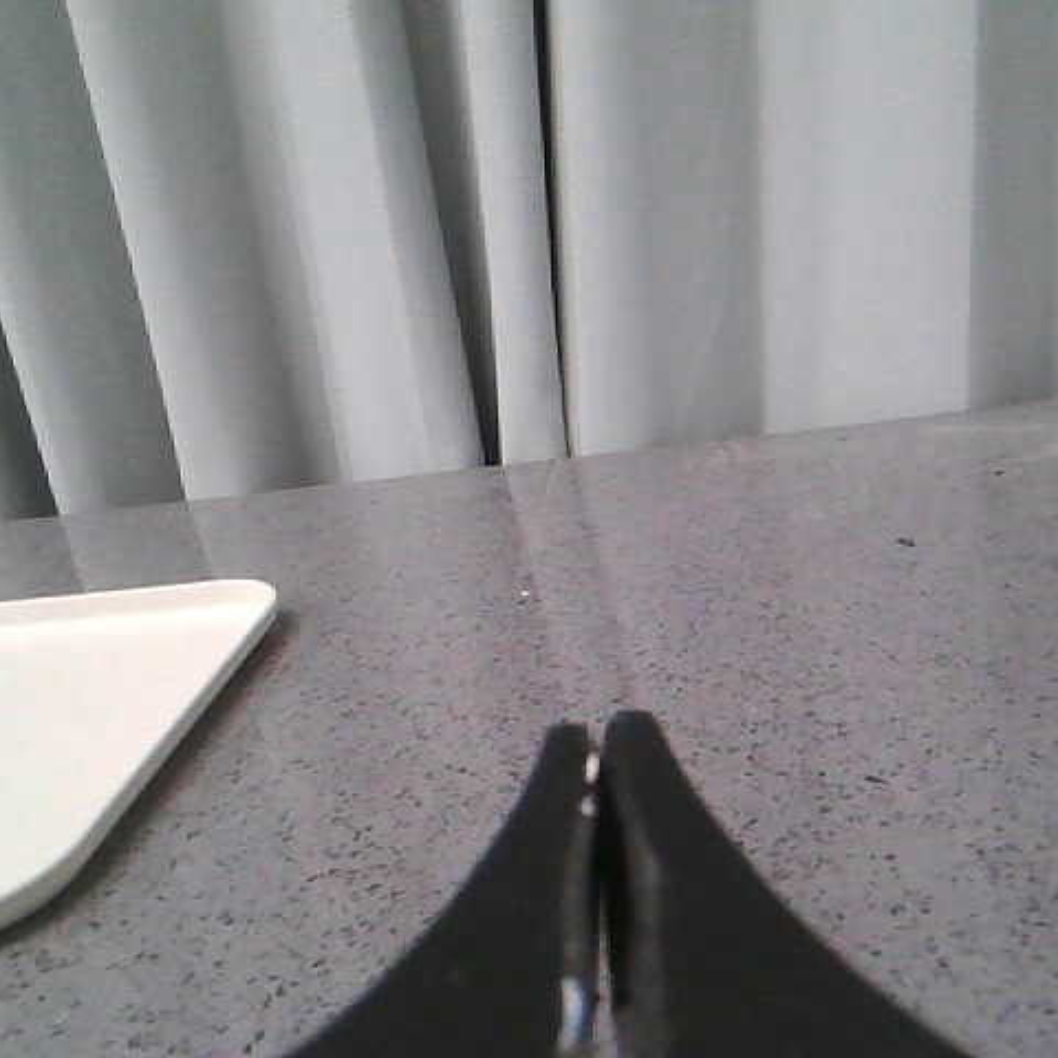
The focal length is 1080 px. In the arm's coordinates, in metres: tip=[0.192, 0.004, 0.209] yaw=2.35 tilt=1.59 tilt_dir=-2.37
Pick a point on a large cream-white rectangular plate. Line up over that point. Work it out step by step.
Large cream-white rectangular plate: pixel (38, 706)
Spot straight below the gripper: below the picture
Error right in the picture: about -0.236 m
Error up in the picture: about 0.267 m
Picture right, in the arm's axes = (cos(yaw), sin(yaw)) = (cos(2.35), sin(2.35)) = (-0.703, 0.711)
Picture up, in the arm's axes = (-sin(yaw), cos(yaw)) = (-0.711, -0.703)
Move = error right * picture right + error up * picture up = -0.236 * (-0.703, 0.711) + 0.267 * (-0.711, -0.703) = (-0.024, -0.355) m
Goal = tip + move = (0.192, 0.004) + (-0.024, -0.355) = (0.168, -0.351) m
Distance to move = sqrt((-0.024)^2 + (-0.355)^2) = 0.356 m
Lined up already (within 0.02 m)? 0.356 >= 0.02, so no
